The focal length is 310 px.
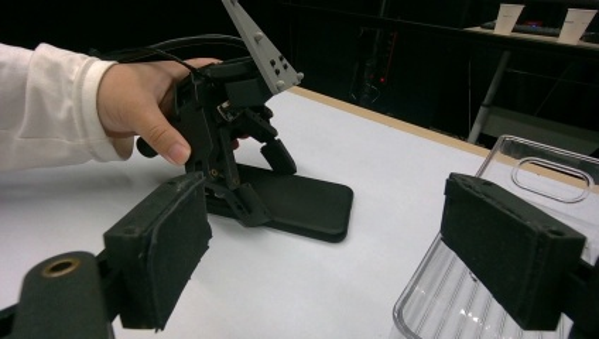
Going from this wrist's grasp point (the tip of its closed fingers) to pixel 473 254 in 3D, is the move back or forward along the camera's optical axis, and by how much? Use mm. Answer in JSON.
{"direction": "back", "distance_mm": 27}

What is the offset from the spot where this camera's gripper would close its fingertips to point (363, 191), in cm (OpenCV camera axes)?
(6.0, 1.4, 21.1)

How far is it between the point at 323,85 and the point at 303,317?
1664 millimetres

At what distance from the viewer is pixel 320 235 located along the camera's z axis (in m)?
0.252

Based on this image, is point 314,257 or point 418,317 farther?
point 314,257

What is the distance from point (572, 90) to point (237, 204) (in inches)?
73.17

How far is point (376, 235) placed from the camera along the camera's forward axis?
266 millimetres

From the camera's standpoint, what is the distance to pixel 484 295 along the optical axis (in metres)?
0.216

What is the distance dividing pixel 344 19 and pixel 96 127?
1170mm

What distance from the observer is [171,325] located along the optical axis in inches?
7.19

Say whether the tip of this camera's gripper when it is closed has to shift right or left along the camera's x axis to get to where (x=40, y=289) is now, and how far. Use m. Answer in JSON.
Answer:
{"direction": "left", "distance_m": 0.053}

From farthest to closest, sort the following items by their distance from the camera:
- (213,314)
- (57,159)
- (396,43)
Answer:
(396,43) → (57,159) → (213,314)

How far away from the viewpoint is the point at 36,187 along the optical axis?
0.927 ft

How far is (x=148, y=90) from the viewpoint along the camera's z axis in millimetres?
234

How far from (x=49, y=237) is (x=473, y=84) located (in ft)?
6.206

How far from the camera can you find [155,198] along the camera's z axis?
77 millimetres

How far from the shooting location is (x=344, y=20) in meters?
1.208

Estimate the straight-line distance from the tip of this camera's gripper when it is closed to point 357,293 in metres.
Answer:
0.131

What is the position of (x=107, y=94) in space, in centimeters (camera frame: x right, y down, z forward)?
(-14.3, -5.7, 22.9)

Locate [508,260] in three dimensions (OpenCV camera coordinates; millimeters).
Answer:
(51, 22, 73)

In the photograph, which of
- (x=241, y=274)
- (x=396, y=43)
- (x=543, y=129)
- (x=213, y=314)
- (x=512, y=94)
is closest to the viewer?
(x=213, y=314)

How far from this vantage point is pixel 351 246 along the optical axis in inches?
9.89

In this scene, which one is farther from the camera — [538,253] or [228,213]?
[228,213]

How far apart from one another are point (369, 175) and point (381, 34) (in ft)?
6.178

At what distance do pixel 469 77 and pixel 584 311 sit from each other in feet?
6.215

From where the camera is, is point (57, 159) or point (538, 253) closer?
point (538, 253)

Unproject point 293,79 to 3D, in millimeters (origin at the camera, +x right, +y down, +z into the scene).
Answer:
(-4, -72, 244)
